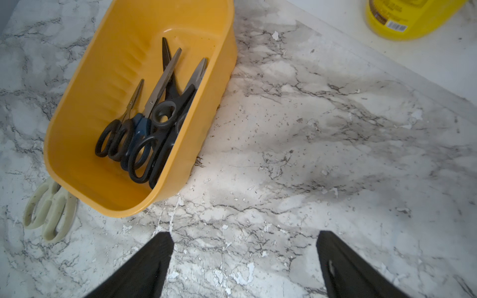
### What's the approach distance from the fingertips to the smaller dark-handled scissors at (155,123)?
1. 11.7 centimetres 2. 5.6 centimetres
1

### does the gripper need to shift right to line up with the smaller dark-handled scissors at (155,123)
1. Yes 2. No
2

